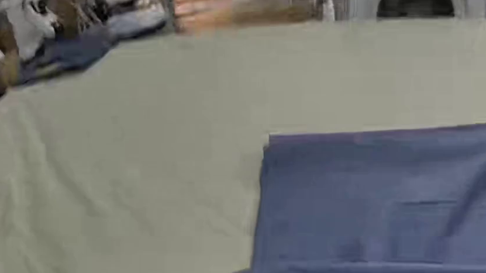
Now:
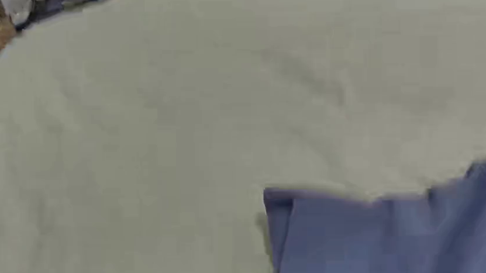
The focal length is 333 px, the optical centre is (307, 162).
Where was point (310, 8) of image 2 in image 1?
[308, 124]
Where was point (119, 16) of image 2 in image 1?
[90, 104]
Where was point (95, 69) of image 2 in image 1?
[46, 198]
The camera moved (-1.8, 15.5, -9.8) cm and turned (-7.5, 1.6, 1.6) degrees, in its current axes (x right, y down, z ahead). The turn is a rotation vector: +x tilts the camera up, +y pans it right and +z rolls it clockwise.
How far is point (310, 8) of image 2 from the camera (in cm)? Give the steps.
In image 1: (308, 124)
Lens distortion: too large to triangulate
Depth ≈ 52.9 cm
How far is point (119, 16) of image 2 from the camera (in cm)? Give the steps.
In image 1: (90, 104)
Lens distortion: too large to triangulate
Depth ≈ 61.6 cm
